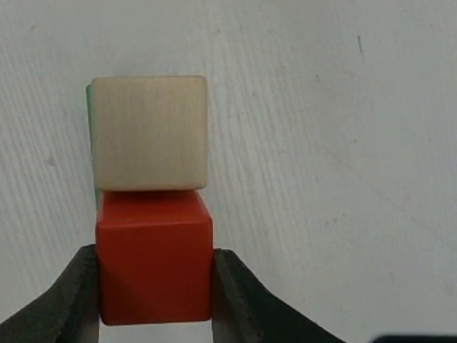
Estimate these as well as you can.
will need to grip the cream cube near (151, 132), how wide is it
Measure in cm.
approximately 3.1 cm
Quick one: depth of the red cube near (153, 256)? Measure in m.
approximately 0.130 m
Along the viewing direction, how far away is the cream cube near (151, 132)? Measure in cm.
approximately 13.9 cm
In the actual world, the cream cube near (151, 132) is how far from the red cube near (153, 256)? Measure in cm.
approximately 3.3 cm
